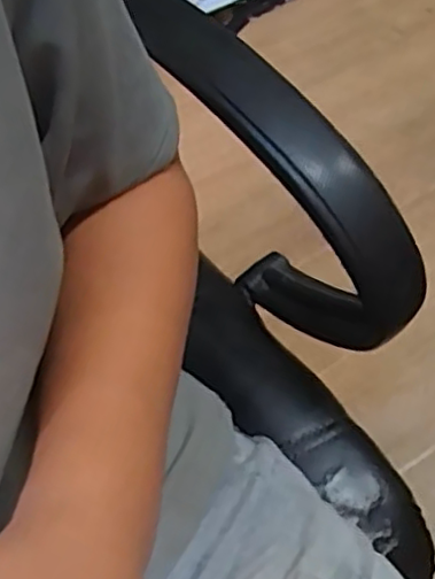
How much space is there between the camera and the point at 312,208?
46.0cm

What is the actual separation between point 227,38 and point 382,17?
1204 mm

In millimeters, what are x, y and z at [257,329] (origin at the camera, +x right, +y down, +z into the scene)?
(35, 32, 613)

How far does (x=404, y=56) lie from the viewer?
144.4 centimetres

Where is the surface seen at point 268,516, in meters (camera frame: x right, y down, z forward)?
(0.030, 0.127, 0.424)

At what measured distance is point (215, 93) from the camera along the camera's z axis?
0.48m

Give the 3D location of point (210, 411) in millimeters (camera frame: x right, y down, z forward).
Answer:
(-3, 80, 493)

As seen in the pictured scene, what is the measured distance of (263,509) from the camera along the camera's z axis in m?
0.43

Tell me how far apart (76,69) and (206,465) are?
0.26 meters

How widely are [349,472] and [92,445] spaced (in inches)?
12.03

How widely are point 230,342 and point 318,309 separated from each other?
77 mm

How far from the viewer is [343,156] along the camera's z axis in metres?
0.48

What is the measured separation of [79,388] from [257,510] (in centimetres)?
17.0

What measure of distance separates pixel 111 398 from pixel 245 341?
12.11 inches

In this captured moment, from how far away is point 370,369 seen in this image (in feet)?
3.68

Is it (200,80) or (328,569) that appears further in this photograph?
(200,80)

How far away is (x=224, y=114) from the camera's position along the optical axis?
1.567 feet

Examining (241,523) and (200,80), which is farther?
(200,80)

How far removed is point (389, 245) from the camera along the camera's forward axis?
18.78 inches

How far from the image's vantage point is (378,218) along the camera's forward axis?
476 millimetres
